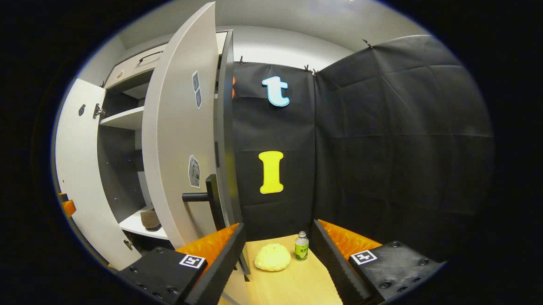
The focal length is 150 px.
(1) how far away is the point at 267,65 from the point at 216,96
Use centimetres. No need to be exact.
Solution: 93
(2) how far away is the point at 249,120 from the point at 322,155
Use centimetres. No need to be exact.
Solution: 60
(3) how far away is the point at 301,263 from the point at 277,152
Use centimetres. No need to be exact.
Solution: 82
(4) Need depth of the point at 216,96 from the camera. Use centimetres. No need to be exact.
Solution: 34
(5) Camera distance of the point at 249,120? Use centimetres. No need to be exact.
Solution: 98
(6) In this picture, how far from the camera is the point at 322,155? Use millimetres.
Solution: 1059
